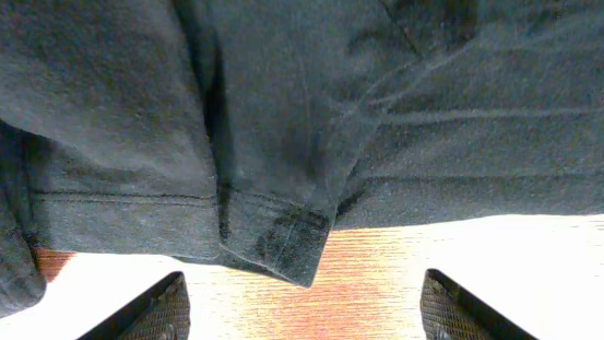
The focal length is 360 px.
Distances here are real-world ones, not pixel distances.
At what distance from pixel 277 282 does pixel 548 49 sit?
14.2 cm

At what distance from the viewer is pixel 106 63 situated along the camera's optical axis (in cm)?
10.8

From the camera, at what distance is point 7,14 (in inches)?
3.95

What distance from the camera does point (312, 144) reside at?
5.23 inches

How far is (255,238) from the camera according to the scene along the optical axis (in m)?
0.130

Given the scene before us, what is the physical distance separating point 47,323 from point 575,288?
0.249 meters

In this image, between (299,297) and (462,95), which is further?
(299,297)

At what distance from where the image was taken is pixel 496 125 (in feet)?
0.436

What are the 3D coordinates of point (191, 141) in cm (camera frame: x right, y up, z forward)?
(-3.6, 0.9, 11.7)

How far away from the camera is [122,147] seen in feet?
0.382

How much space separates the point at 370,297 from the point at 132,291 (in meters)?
0.110

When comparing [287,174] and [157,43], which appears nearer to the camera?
[157,43]

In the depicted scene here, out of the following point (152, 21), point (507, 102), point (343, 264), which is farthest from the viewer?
point (343, 264)

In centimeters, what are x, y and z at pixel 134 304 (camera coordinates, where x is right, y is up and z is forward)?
(-3.5, -2.8, 7.5)

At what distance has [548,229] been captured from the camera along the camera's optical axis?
15.0cm

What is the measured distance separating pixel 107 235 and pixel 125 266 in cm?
3.5

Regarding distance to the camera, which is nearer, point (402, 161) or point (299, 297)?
point (402, 161)

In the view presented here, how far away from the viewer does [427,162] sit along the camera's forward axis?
0.454 ft

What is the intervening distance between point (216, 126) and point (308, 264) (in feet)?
0.193

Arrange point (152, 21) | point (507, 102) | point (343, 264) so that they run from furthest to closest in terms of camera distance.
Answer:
1. point (343, 264)
2. point (507, 102)
3. point (152, 21)

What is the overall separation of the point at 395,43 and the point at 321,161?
49mm

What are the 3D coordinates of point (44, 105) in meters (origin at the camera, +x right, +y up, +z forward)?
(-0.079, 0.020, 0.109)

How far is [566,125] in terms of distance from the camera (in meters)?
0.133
